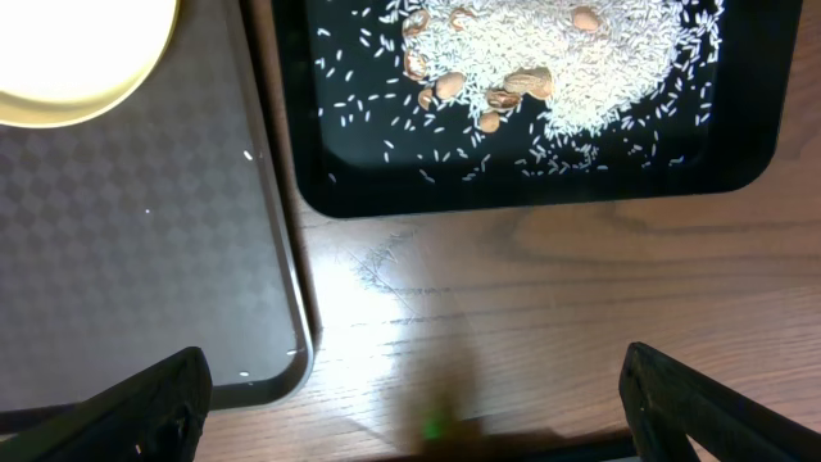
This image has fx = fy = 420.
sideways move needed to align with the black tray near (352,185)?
1.5 in to the left, more or less.

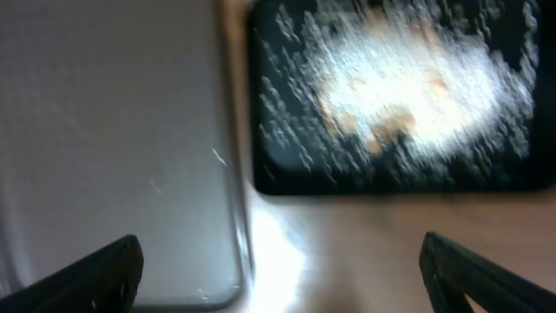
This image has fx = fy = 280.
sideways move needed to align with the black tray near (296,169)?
0.8 in to the right, more or less.

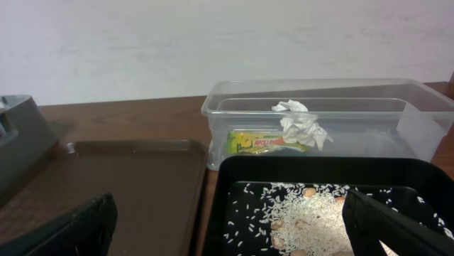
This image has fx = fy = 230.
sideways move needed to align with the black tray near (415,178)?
9.7 in to the right, more or less.

